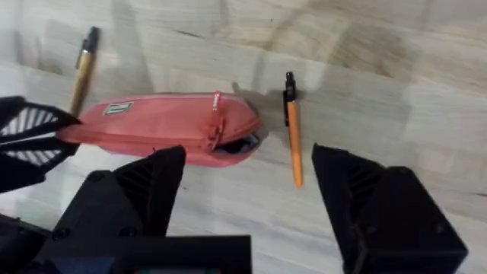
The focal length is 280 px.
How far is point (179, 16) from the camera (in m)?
0.327
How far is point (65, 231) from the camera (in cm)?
10.8
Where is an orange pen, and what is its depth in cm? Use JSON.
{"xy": [293, 130], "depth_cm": 33.1}
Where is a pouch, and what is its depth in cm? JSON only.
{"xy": [159, 125], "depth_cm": 29.5}
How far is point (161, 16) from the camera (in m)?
0.332
